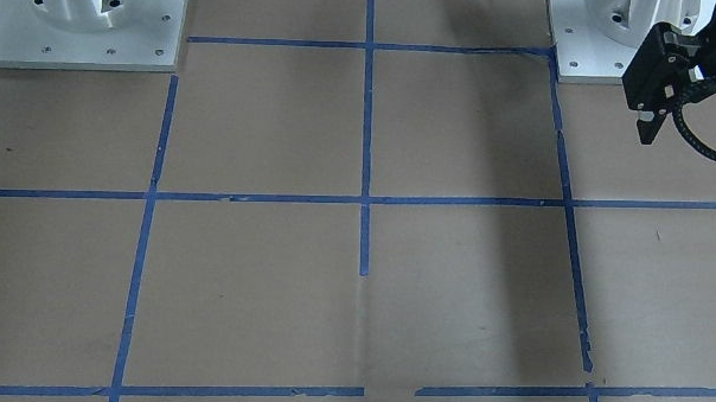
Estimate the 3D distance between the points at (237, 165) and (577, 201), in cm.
40.8
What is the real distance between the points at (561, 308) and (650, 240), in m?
0.14
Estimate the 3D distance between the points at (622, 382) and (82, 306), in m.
0.58
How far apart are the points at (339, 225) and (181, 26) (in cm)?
37.4
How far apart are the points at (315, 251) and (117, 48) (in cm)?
39.2
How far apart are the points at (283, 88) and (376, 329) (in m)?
0.35
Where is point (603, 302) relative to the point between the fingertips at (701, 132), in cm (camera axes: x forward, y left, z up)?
29.2, 1.2, -14.1
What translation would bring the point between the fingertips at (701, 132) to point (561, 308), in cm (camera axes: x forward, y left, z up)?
28.6, 6.0, -14.8
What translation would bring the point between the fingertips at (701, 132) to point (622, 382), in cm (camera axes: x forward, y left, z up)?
24.4, 0.2, -22.3
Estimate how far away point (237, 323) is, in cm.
88.8
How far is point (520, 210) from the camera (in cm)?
97.8
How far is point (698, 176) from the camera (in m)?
1.01
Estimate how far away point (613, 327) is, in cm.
90.4
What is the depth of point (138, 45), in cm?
105.2
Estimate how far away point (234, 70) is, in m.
1.05
